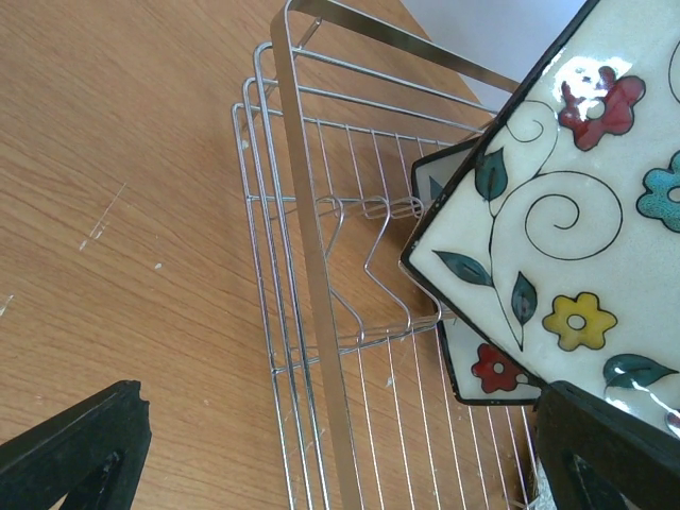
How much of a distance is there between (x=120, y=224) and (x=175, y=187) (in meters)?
0.042

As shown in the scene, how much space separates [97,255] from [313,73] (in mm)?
230

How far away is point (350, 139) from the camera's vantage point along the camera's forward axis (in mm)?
365

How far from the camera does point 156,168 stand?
255 mm

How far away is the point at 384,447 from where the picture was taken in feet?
1.084

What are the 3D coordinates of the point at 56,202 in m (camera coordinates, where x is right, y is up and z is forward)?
(-0.148, 0.028, 0.217)

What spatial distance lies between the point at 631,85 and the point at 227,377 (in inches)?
10.60

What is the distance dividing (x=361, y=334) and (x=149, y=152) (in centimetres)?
19.8

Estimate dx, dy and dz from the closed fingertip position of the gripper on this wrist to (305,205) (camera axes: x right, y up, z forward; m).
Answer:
(-0.015, 0.057, 0.091)

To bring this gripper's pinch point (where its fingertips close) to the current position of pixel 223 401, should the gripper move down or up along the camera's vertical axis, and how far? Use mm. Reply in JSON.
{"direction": "down", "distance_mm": 54}

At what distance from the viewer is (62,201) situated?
0.720 feet

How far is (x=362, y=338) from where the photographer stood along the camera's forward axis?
0.330 meters

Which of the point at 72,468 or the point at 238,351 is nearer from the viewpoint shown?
the point at 72,468

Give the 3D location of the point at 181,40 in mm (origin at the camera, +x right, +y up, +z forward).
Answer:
(-106, 147, 280)

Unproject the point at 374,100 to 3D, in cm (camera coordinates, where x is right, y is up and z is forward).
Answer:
(3.6, 15.0, 39.8)

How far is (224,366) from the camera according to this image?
0.260 m

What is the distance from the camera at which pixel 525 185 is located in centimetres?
22.7

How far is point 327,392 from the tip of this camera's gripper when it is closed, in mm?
90

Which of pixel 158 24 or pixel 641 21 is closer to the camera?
pixel 641 21

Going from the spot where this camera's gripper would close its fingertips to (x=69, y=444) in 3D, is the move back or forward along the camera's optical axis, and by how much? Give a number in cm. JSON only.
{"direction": "back", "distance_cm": 2.7}

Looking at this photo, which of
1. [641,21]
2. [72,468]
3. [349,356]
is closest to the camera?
[72,468]

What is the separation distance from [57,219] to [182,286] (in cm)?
7.4

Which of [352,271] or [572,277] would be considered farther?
[352,271]

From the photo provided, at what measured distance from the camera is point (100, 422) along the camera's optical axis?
7.7cm

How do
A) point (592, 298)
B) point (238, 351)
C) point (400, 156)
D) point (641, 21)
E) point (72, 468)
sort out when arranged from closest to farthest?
point (72, 468)
point (641, 21)
point (592, 298)
point (238, 351)
point (400, 156)

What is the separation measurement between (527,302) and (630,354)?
0.182 feet

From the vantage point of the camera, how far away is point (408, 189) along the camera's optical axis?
0.405 m
